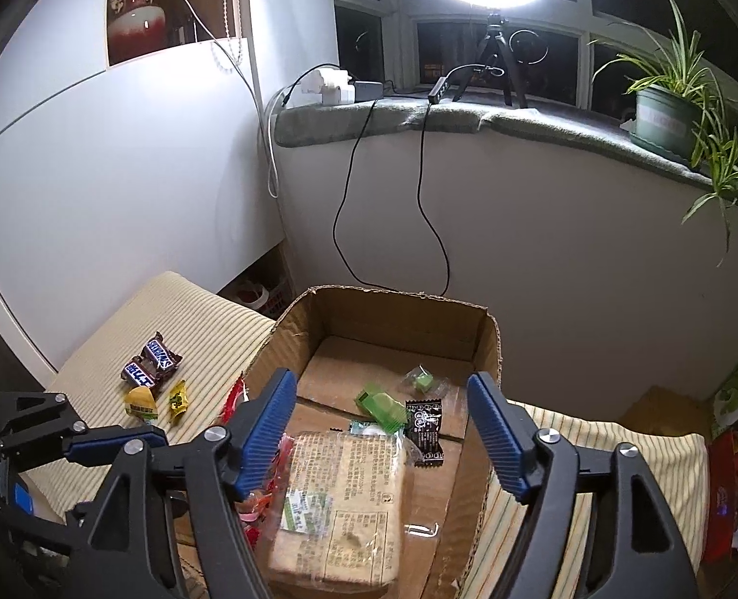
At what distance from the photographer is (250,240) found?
0.650 metres

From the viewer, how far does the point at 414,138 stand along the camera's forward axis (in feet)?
1.378

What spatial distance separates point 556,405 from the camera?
0.597 meters

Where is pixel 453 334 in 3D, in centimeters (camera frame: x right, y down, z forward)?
(7.4, 3.1, 25.6)

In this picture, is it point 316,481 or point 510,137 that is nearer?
point 316,481

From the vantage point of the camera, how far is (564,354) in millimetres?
507

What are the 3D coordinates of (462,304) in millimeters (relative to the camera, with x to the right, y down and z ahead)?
(75, 4, 234)

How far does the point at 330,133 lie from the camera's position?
487mm

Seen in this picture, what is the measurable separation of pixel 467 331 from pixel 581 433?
0.139 m

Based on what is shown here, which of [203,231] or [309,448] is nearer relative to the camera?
[309,448]

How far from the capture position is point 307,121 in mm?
494

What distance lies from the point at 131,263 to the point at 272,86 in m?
0.470

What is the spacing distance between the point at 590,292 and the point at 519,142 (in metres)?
0.276

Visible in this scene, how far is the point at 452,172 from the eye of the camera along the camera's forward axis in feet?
1.393

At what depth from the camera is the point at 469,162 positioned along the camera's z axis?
1.313 feet

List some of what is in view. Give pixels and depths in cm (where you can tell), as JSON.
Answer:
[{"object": "yellow-green candy", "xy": [177, 399], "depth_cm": 24.8}, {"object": "striped cloth", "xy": [192, 311], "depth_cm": 36.2}, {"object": "black sachet", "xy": [424, 428], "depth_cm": 21.0}, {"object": "potted plant", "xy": [666, 116]}, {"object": "small green candy", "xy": [421, 379], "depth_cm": 23.9}, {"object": "green packet", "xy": [380, 404], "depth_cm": 22.9}]

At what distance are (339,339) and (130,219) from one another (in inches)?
16.87

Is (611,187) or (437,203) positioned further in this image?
(437,203)
